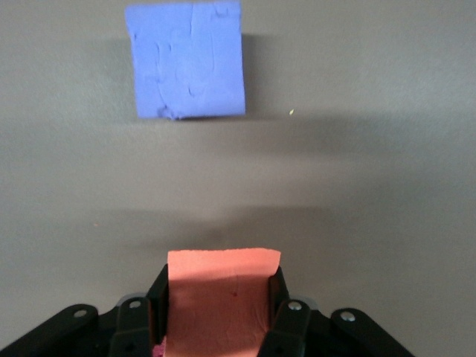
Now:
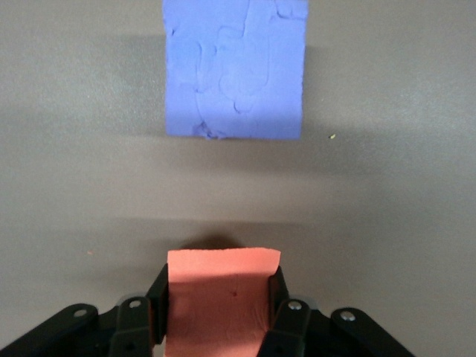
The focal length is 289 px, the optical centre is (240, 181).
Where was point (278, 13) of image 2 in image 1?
[216, 13]
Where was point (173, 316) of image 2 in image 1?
moved
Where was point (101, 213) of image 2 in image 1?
[102, 190]
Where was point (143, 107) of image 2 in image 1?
[128, 99]
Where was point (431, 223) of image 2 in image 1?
[388, 183]
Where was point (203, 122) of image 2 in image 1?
[166, 105]
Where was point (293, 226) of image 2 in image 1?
[264, 192]
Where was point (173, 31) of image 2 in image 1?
[135, 35]
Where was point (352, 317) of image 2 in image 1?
on the gripper
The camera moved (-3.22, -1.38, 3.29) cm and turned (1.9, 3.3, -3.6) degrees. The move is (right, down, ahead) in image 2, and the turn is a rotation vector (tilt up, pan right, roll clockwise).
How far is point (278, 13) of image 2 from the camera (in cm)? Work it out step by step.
In image 1: (216, 13)
Lens distortion: small
With the camera's turn undone = (216, 13) rotated by (-1.9, -3.3, 3.6) degrees = (210, 23)
Disparity in x = 210 − 278 = -68 px
Pixels from centre = 210 − 240 = -30 px
Depth = (focal length × move right − pixels from centre × move ahead) / disparity = (289 × (-3.22) − (-30) × 3.29) / (-68) = (-930.58 − (-98.7)) / (-68) = -831.88 / (-68) = 12.2 cm
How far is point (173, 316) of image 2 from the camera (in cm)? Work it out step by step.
In image 1: it moved, so can't triangulate
Estimated depth ≈ 12.9 cm
